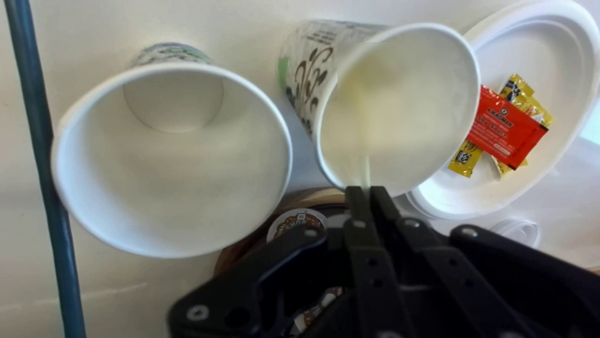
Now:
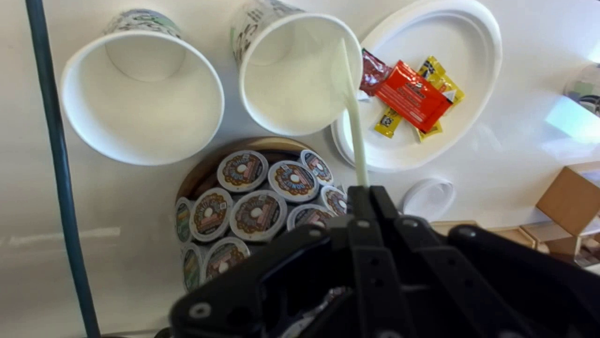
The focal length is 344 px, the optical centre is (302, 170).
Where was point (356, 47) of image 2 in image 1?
[474, 66]
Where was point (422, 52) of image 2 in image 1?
[504, 71]
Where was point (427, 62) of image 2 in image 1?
[511, 82]
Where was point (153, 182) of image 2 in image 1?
hidden
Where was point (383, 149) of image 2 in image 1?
[458, 190]
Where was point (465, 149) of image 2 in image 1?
[550, 182]
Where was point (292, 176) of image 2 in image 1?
hidden
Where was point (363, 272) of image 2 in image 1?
on the gripper
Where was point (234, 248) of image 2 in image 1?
out of view
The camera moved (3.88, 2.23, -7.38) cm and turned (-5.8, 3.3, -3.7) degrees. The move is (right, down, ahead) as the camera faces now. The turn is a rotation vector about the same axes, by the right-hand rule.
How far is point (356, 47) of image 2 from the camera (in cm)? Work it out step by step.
Match in image 1: (474, 66)
Lens distortion: small
Without the rotation = (474, 66) rotated by (5.8, -3.3, 3.7) degrees = (463, 41)
Parallax in x = 463 - 356 = 107 px
Pixels from centre = 463 - 302 = 161 px
Depth = (focal length * move right - pixels from centre * move ahead) / parallax = (344 * 3.88 - 161 * (-7.38)) / 107 = (1334.72 - (-1188.18)) / 107 = 2522.9 / 107 = 23.6 cm
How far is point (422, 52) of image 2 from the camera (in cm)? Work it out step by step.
Match in image 1: (504, 71)
Lens distortion: small
Without the rotation = (504, 71) rotated by (5.8, -3.3, 3.7) degrees = (491, 49)
Parallax in x = 491 - 422 = 69 px
Pixels from centre = 491 - 302 = 189 px
Depth = (focal length * move right - pixels from centre * move ahead) / parallax = (344 * 3.88 - 189 * (-7.38)) / 69 = (1334.72 - (-1394.82)) / 69 = 2729.54 / 69 = 39.6 cm
